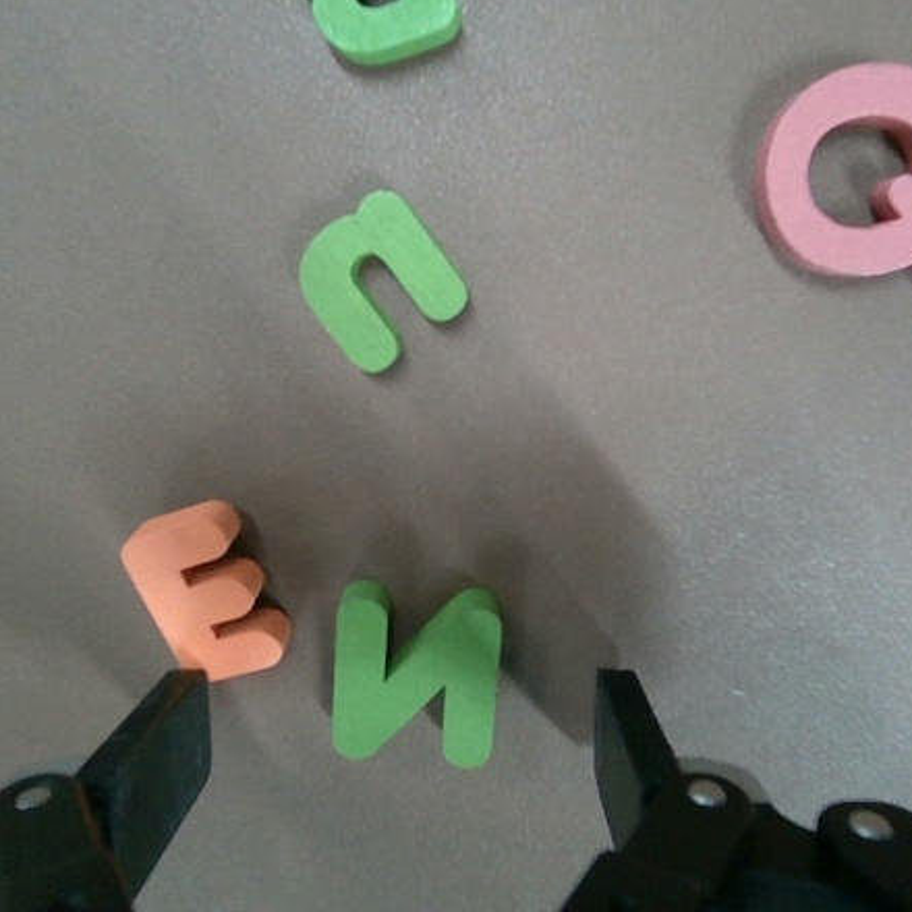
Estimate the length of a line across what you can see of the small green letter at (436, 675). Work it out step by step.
Actual size ≈ 2.9 cm
Opposite edges: (335, 668), (498, 680)
Size in pixels = sqrt((498 - 335)^2 + (680 - 668)^2) = 163 px
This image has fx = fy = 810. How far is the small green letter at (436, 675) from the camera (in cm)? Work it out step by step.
Depth = focal length * actual size / size in pixels = 810 * 2.9 / 163 = 14.4 cm
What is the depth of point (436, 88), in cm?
13.4
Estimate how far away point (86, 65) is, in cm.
13.5
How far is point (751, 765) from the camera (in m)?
0.154
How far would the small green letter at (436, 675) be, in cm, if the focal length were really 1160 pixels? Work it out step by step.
Depth = focal length * actual size / size in pixels = 1160 * 2.9 / 163 = 20.6 cm
